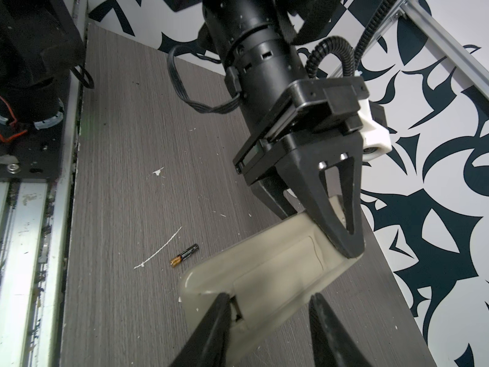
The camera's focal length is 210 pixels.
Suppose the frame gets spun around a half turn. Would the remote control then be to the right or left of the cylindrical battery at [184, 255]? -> Left
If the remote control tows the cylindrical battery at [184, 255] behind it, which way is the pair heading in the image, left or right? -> Right
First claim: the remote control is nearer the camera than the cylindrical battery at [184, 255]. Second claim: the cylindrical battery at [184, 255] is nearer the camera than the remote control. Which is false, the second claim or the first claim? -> The second claim
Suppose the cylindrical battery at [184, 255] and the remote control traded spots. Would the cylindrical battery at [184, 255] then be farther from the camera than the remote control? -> No
